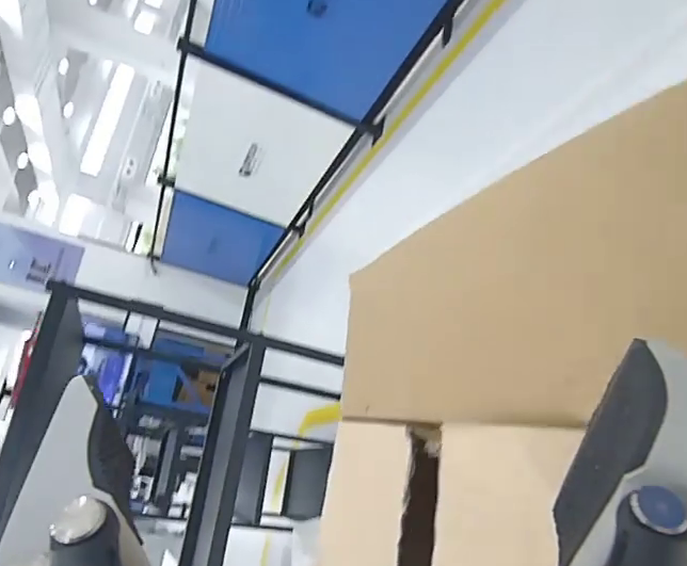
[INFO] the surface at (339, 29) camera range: 2.48 m.
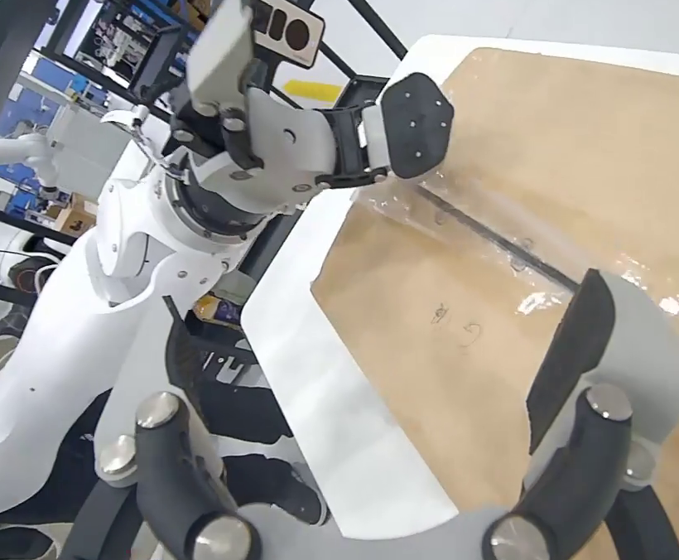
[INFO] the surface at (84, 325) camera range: 0.33 m.
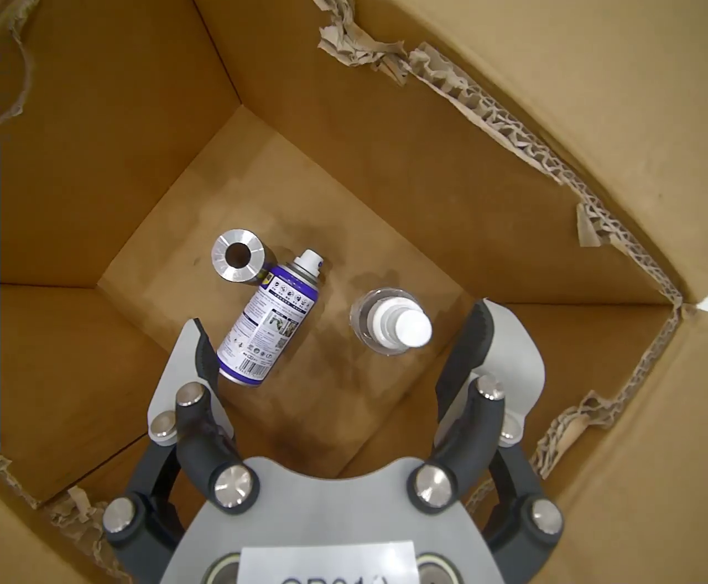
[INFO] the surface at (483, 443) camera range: 0.06 m.
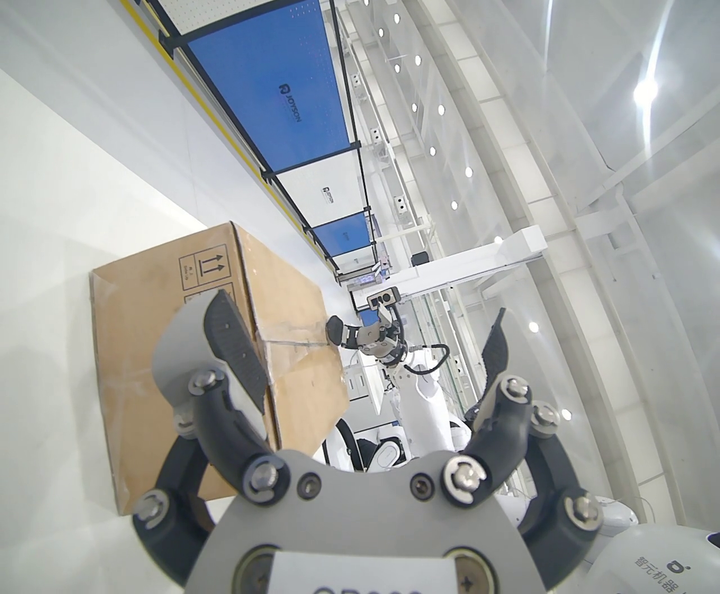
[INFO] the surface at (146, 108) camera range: 1.33 m.
